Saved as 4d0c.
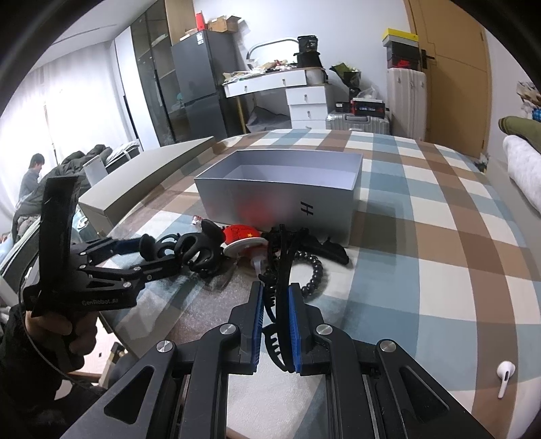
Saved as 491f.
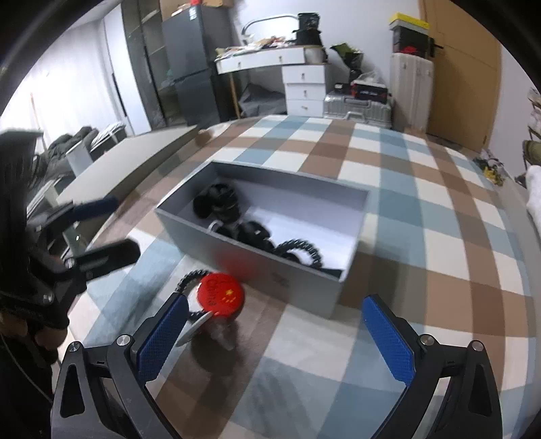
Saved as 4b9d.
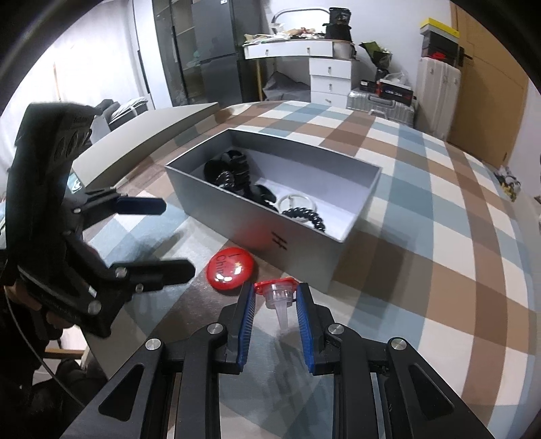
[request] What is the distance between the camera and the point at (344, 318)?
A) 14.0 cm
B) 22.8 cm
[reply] A
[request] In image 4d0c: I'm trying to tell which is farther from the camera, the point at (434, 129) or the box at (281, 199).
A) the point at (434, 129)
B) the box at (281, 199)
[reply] A
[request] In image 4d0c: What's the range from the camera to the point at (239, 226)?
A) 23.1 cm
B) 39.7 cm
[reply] A
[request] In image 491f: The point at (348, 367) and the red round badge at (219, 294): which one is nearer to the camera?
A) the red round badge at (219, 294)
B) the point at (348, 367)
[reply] B
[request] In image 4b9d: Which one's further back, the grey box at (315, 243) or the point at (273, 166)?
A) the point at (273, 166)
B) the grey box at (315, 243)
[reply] A
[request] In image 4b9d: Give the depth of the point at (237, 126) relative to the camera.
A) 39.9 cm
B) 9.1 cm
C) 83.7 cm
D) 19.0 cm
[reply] A
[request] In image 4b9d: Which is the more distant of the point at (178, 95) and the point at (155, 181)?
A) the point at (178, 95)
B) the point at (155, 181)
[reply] A
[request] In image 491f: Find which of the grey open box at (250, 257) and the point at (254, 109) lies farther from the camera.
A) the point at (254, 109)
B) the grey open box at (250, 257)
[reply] A
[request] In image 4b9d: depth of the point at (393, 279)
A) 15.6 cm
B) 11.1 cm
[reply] A
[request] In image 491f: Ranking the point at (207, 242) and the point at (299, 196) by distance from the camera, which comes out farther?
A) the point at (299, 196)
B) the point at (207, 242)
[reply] A
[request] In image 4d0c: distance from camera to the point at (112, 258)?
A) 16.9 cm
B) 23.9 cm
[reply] B
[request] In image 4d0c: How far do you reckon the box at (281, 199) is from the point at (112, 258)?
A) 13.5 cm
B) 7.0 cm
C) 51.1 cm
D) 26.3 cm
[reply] D
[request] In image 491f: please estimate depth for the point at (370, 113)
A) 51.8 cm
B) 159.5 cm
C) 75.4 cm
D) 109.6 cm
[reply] D
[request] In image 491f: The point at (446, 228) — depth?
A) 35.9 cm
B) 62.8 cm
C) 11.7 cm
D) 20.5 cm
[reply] D
